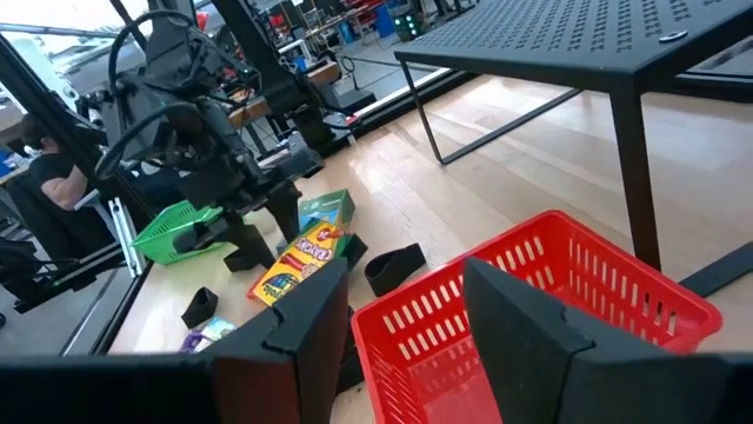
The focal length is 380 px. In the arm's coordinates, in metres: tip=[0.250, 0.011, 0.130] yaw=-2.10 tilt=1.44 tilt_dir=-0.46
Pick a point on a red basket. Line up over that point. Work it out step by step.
Red basket: at (565, 252)
Going straight down, the gripper lands: below the picture
Gap right in the picture ~ 0.071 m
Gap up in the picture ~ 0.116 m
Picture right, in the arm's axes = (cos(yaw), sin(yaw)) = (cos(-2.10), sin(-2.10)) = (-0.505, -0.863)
Picture up, in the arm's axes = (-sin(yaw), cos(yaw)) = (0.863, -0.505)
Move = gap right * picture right + gap up * picture up = 0.071 * (-0.505, -0.863) + 0.116 * (0.863, -0.505) = (0.064, -0.120) m
Goal = tip + move = (0.250, 0.011) + (0.064, -0.120) = (0.314, -0.109) m
Length of the move = sqrt(0.064**2 + (-0.120)**2) = 0.136 m
Lined up to begin with (within 0.02 m)? 0.136 >= 0.02, so no
